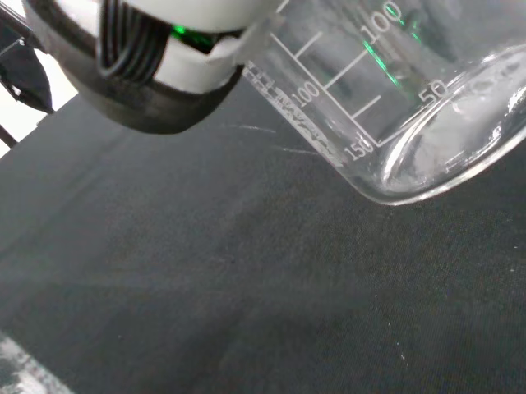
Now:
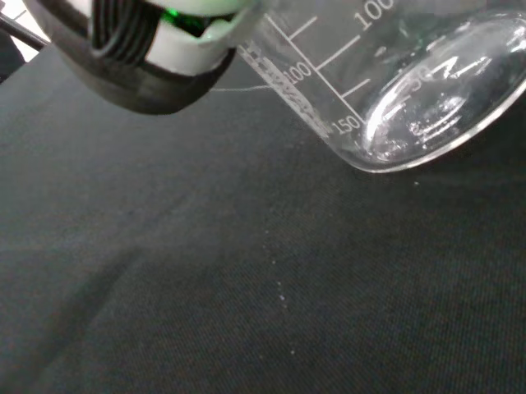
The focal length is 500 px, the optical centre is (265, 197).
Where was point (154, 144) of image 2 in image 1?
[245, 198]
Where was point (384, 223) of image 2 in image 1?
[489, 299]
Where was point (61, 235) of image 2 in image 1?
[167, 276]
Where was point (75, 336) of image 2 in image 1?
[204, 372]
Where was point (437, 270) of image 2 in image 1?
out of view
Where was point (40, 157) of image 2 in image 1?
[125, 196]
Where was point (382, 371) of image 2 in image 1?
out of view
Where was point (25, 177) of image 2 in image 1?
[113, 215]
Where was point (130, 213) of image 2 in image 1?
[234, 263]
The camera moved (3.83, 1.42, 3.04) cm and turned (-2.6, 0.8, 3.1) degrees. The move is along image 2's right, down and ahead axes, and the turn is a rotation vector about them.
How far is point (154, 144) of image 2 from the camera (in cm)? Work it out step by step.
Match in image 1: (245, 198)
Lens distortion: small
Corrected for the turn = (245, 198) rotated by (2.6, -0.8, -3.1) degrees = (237, 177)
Shift in x = 237 − 154 = 83 px
Pixels from centre = 237 − 265 = -28 px
Depth = (focal length × move right − pixels from centre × move ahead) ÷ shift = (500 × 3.83 − (-28) × 3.04) ÷ 83 = (1915 − (-85.12)) ÷ 83 = 2000.12 ÷ 83 = 24.1 cm
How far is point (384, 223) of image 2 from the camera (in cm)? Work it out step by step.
Match in image 1: (489, 299)
Lens distortion: small
Corrected for the turn = (489, 299) rotated by (2.6, -0.8, -3.1) degrees = (484, 263)
Shift in x = 484 − 384 = 100 px
Pixels from centre = 484 − 265 = 219 px
Depth = (focal length × move right − pixels from centre × move ahead) ÷ shift = (500 × 3.83 − 219 × 3.04) ÷ 100 = (1915 − 665.76) ÷ 100 = 1249.24 ÷ 100 = 12.5 cm
